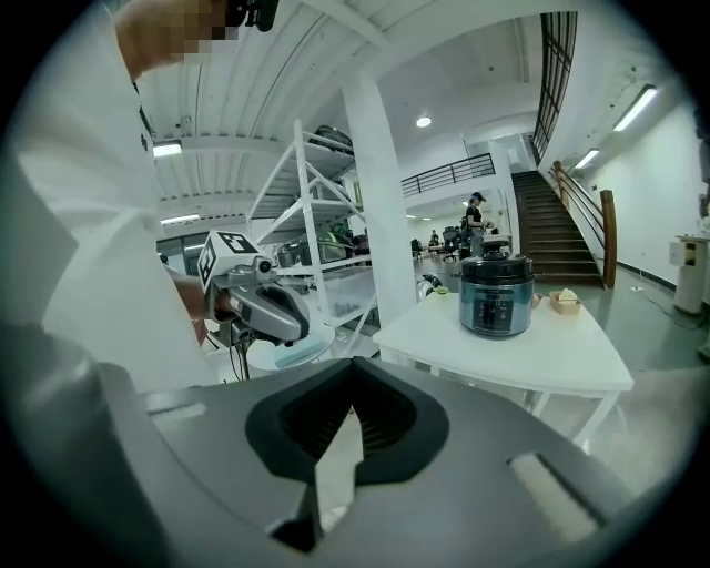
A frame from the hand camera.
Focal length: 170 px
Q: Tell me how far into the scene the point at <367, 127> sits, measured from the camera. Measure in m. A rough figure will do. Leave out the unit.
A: 1.0
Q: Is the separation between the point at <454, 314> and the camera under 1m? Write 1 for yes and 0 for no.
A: 1
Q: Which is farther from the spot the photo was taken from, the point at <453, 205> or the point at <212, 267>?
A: point at <453, 205>
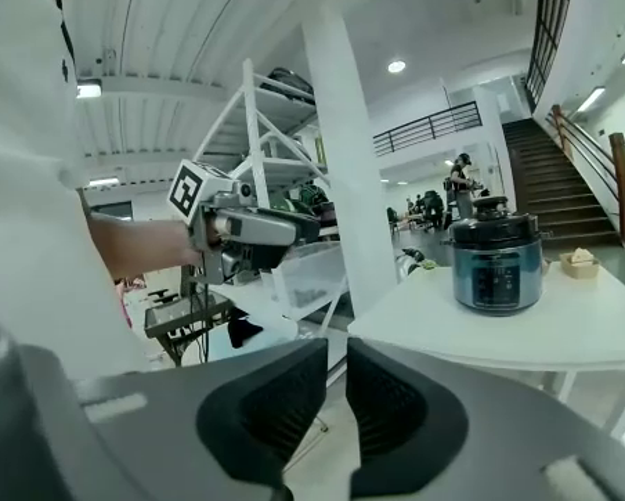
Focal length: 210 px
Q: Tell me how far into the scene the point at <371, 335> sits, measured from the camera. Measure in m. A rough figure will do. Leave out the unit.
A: 0.5
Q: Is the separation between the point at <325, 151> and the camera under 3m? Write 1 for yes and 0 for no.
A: 1
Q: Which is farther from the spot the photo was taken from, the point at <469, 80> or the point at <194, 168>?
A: point at <469, 80>
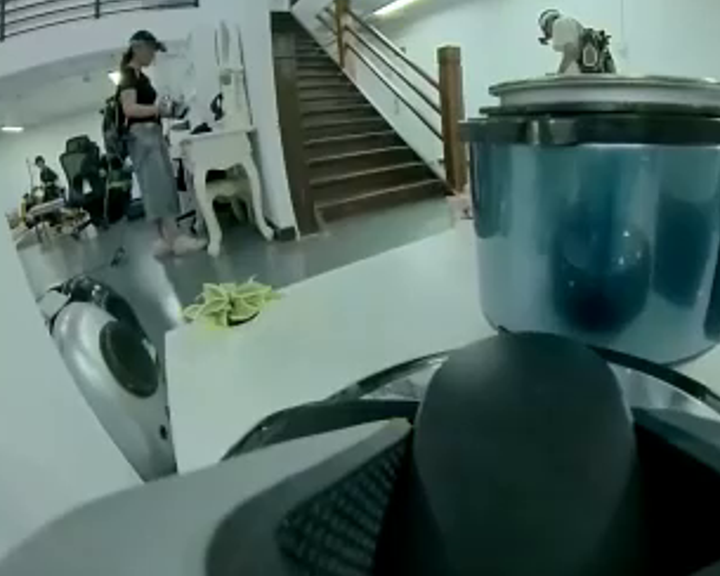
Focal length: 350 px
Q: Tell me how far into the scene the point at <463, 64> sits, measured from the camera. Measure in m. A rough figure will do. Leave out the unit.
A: 3.9
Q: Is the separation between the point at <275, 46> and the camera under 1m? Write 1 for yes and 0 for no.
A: 0
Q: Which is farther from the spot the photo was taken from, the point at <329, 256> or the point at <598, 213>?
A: point at <329, 256>
